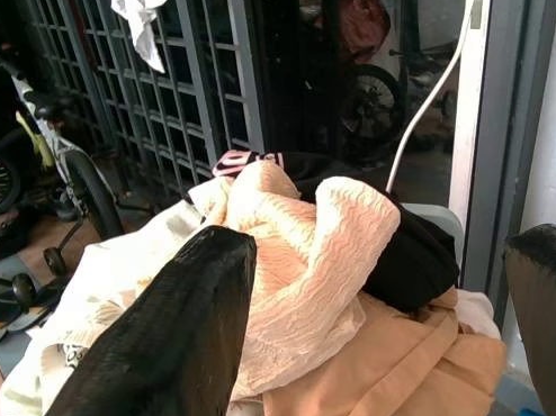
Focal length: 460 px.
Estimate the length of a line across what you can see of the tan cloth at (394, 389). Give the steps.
True span ≈ 14.9 cm
Edges: (269, 391), (493, 389)
Span in the image = √((493 − 269)² + (391 − 389)²) = 224 px
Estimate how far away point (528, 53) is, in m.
0.663
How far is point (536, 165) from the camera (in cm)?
75.8
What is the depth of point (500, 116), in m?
0.719
